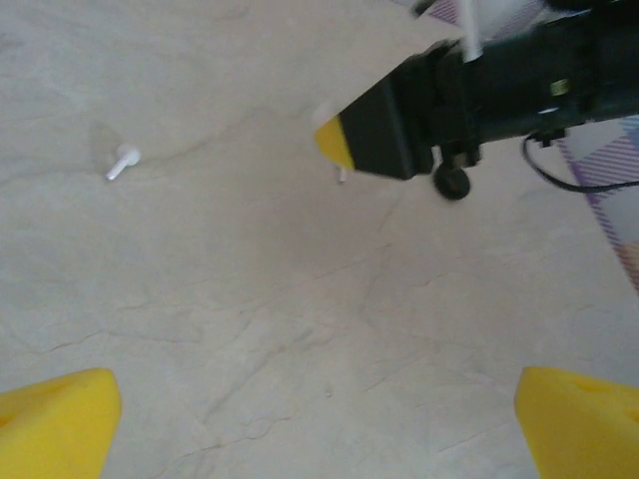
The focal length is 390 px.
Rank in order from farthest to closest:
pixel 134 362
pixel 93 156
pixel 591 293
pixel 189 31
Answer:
1. pixel 591 293
2. pixel 189 31
3. pixel 93 156
4. pixel 134 362

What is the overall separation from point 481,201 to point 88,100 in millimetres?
449

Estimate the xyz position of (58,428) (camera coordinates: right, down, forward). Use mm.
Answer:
(-46, 34, 70)

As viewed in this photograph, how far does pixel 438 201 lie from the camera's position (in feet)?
1.521

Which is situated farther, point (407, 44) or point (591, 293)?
point (407, 44)

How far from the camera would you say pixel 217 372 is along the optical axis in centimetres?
26.6

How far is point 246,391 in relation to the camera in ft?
0.883

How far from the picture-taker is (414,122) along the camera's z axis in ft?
0.723

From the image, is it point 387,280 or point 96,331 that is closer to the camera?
point 96,331

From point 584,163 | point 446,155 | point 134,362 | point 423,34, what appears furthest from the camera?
point 584,163

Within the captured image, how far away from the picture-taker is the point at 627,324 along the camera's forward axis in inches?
21.85

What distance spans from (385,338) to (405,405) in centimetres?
5.6

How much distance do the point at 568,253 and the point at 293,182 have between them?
0.438m

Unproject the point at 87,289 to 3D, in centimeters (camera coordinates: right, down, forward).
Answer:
(-14.5, 3.1, 24.9)

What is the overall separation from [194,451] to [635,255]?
779 mm

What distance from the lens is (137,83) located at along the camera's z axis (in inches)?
13.10

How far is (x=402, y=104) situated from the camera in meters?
0.217

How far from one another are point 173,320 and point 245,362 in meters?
0.058

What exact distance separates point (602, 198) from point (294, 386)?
0.721 meters

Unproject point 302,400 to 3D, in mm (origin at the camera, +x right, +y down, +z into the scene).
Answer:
(-9, 116, 285)

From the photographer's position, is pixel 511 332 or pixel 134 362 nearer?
pixel 134 362

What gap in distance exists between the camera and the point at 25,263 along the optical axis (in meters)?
0.239

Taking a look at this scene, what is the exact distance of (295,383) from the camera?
287 mm
